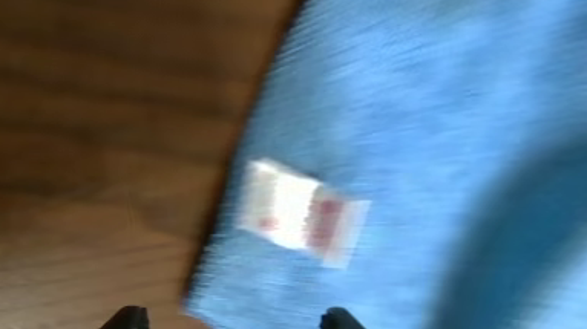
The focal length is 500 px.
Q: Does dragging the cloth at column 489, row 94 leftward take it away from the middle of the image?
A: no
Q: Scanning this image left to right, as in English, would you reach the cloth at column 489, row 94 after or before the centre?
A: after
